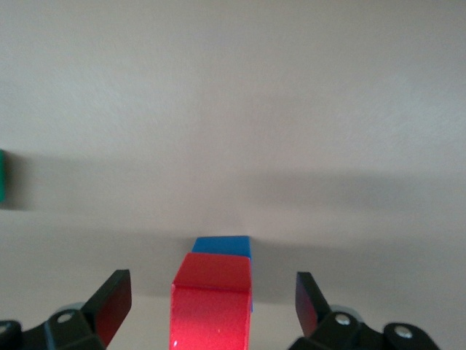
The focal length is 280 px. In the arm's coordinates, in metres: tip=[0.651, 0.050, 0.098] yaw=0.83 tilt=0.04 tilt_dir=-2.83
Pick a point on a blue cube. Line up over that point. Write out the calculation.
Blue cube: at (222, 246)
Spot straight below the gripper: (225, 229)
Gap right in the picture: about -0.002 m
Gap up in the picture: about -0.010 m
Picture right, in the arm's axes = (cos(yaw), sin(yaw)) = (cos(0.83), sin(0.83)) = (0.675, 0.738)
Picture up, in the arm's axes = (-sin(yaw), cos(yaw)) = (-0.738, 0.675)
Move = gap right * picture right + gap up * picture up = -0.002 * (0.675, 0.738) + (-0.010) * (-0.738, 0.675) = (0.006, -0.008) m
Goal = tip + move = (0.651, 0.050) + (0.006, -0.008) = (0.657, 0.042) m
Length of the move = sqrt(0.006^2 + (-0.008)^2) = 0.010 m
Lined up already (within 0.02 m)? 0.010 < 0.02, so yes
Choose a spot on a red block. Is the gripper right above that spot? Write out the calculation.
Red block: at (211, 310)
Spot straight below the gripper: (225, 229)
Gap right in the picture: about -0.004 m
Gap up in the picture: about -0.027 m
Picture right, in the arm's axes = (cos(yaw), sin(yaw)) = (cos(0.83), sin(0.83)) = (0.675, 0.738)
Picture up, in the arm's axes = (-sin(yaw), cos(yaw)) = (-0.738, 0.675)
Move = gap right * picture right + gap up * picture up = -0.004 * (0.675, 0.738) + (-0.027) * (-0.738, 0.675) = (0.017, -0.021) m
Goal = tip + move = (0.651, 0.050) + (0.017, -0.021) = (0.668, 0.029) m
Length of the move = sqrt(0.017^2 + (-0.021)^2) = 0.027 m
Lined up (within 0.02 m)? 0.027 >= 0.02, so no
